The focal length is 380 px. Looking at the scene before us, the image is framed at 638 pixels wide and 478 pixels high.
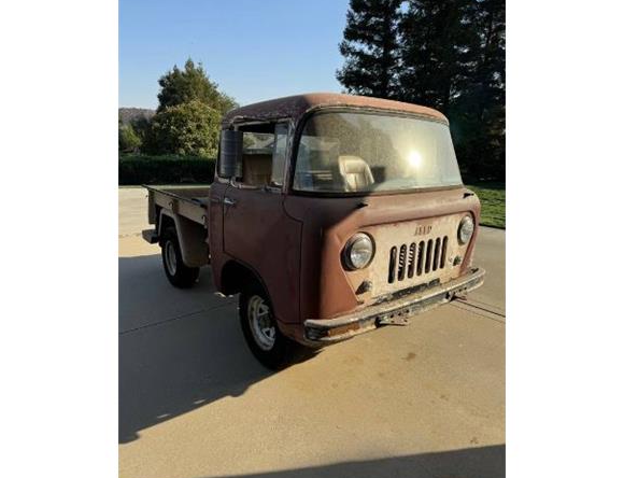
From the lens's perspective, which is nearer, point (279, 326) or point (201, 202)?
point (279, 326)

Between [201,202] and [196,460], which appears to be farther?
[201,202]

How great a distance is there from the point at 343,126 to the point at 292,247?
0.96m

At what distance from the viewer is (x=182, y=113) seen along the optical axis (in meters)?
26.8

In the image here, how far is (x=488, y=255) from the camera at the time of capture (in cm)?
672

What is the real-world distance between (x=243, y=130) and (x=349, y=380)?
2316 mm

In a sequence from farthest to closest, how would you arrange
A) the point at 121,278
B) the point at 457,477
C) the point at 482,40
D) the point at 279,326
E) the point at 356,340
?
the point at 482,40 → the point at 121,278 → the point at 356,340 → the point at 279,326 → the point at 457,477

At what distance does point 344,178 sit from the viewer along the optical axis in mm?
2691

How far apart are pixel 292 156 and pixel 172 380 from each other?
2061 millimetres

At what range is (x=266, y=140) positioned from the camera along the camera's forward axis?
127 inches

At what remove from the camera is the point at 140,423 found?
8.70ft

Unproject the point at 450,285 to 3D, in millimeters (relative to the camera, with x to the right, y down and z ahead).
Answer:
(1048, 373, 3092)

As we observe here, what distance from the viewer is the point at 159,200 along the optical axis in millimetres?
5335

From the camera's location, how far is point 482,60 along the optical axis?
18.9 m

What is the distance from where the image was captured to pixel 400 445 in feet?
8.14

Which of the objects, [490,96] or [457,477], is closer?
[457,477]

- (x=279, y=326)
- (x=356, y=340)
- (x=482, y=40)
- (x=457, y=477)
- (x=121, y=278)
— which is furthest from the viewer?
(x=482, y=40)

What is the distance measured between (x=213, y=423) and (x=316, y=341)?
0.97 metres

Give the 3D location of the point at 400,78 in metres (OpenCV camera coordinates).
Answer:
(4.75, -9.35, 22.26)

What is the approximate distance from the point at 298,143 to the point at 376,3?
915 inches

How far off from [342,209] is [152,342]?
8.25 ft

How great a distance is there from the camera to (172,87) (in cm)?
3809

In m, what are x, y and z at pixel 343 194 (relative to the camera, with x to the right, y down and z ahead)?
(0.17, -0.30, 2.60)
